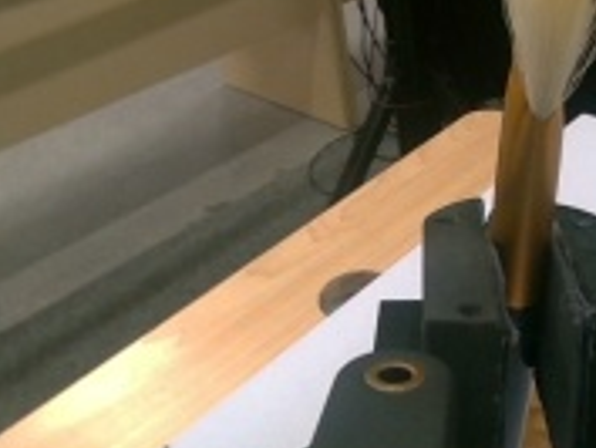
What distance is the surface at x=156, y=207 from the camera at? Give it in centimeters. 192.6 centimeters
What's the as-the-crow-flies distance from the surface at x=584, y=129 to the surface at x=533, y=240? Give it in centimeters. 49.0 centimeters
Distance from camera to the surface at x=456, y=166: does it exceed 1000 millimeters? no
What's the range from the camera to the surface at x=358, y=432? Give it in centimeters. 6.6 centimeters
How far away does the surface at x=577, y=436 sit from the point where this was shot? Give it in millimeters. 78 millimeters
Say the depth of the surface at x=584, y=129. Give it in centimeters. 54.1 centimeters
